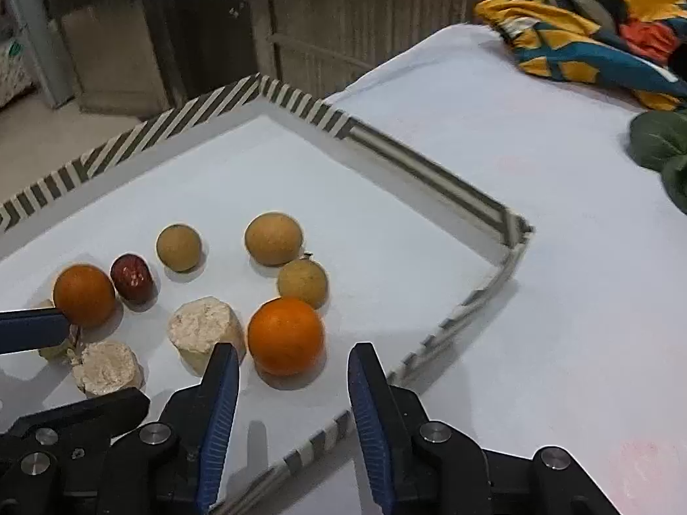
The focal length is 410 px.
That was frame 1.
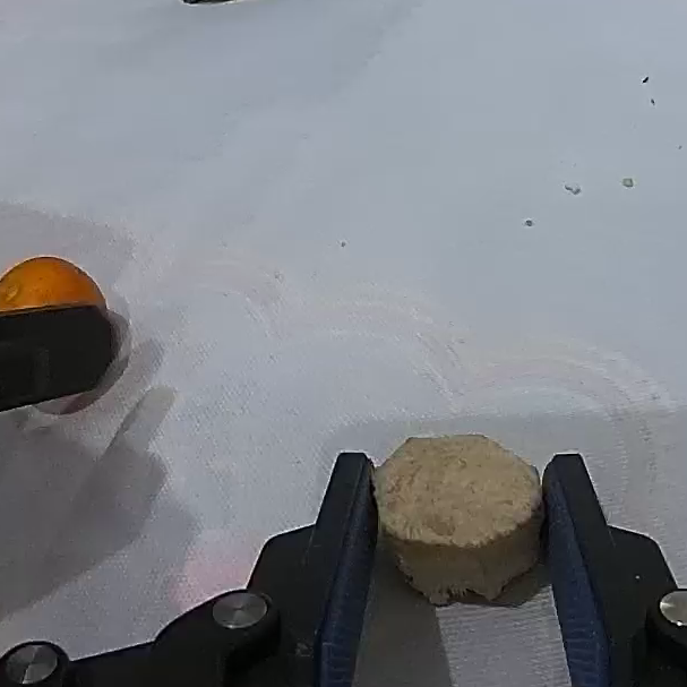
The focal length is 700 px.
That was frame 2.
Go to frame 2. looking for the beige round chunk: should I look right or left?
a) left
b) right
b

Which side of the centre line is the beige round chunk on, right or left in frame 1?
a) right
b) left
b

